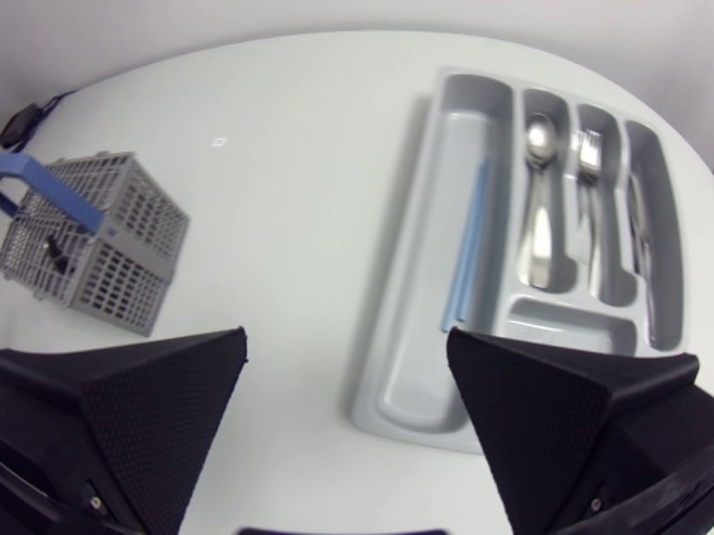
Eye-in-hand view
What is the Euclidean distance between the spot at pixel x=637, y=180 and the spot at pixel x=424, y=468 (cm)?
38.6 cm
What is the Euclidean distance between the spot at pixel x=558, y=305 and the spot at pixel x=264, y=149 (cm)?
34.6 cm
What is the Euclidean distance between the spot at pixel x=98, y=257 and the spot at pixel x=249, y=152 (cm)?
21.9 cm
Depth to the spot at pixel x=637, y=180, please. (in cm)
28.9 cm
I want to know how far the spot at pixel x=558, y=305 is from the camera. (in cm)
22.0 cm
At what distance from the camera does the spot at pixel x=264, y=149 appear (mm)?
373 mm
